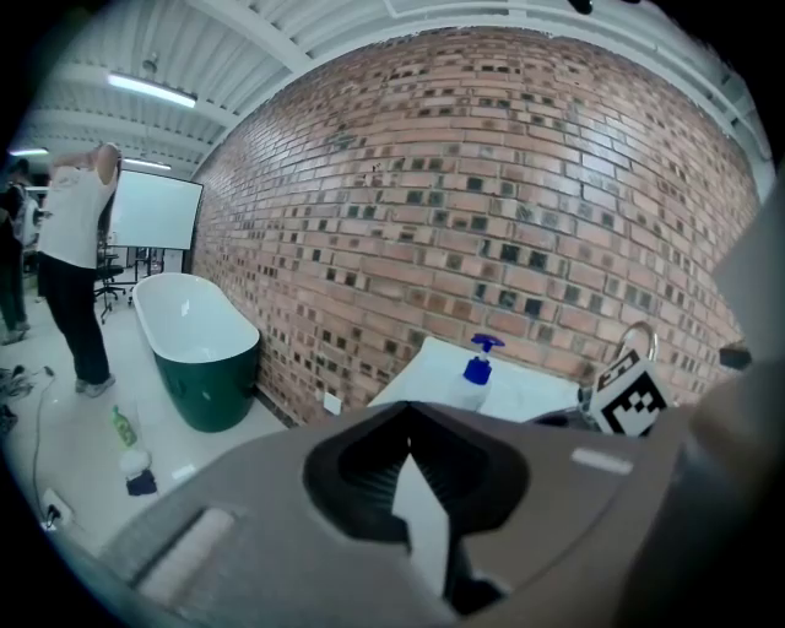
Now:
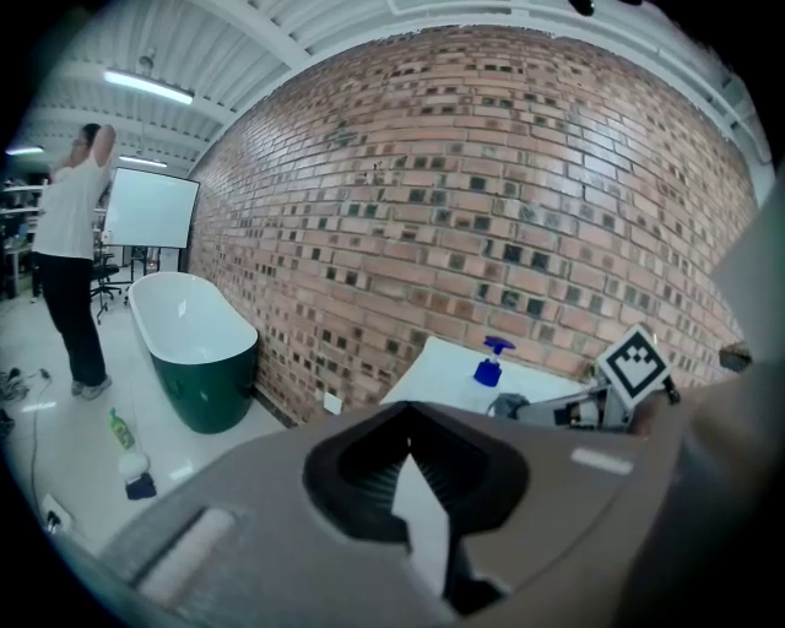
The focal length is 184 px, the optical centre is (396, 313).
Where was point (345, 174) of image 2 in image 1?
[344, 177]
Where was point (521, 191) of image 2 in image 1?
[519, 191]
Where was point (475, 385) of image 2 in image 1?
[465, 384]
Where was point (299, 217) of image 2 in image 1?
[300, 219]
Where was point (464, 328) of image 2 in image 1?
[461, 328]
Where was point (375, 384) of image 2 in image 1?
[374, 384]
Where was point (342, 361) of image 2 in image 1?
[342, 361]
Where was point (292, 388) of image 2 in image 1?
[293, 388]
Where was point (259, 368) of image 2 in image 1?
[261, 368]
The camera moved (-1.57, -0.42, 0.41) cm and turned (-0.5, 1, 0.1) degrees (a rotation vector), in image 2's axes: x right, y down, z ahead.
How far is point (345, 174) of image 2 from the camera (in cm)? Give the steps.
Same point in image 1: (344, 177)
Lens distortion: too large to triangulate
Estimated depth ≈ 58.6 cm
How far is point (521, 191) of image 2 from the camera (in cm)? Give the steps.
Same point in image 1: (519, 191)
Lens distortion: too large to triangulate
Estimated depth ≈ 39.3 cm
